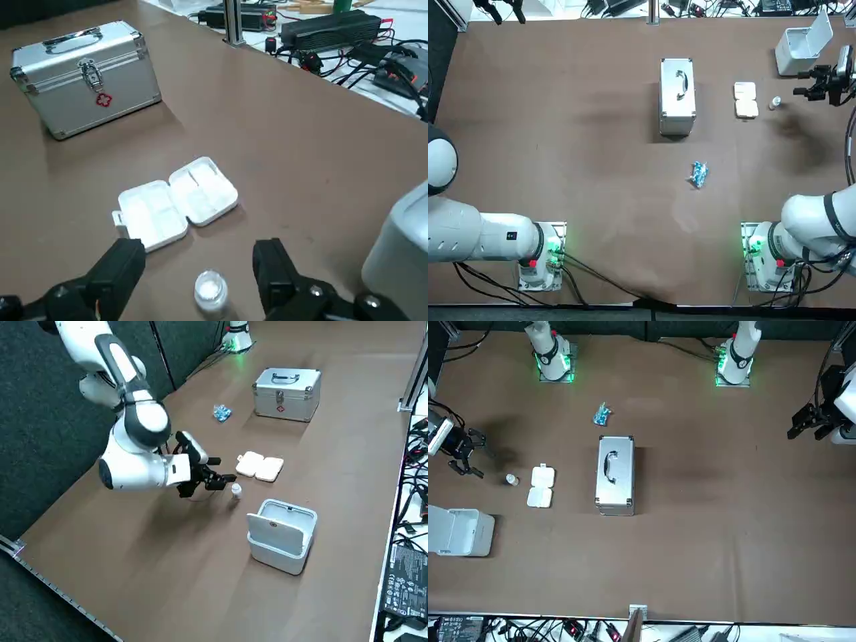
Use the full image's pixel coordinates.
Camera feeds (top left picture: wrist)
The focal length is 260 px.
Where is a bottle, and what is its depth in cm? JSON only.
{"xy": [210, 290], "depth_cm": 24.3}
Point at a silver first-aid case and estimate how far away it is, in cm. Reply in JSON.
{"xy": [83, 76], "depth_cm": 49.6}
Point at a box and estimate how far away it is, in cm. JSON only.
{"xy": [177, 210], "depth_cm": 36.2}
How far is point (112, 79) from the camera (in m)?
0.528
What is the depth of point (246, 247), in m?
0.326
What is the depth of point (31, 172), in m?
0.491
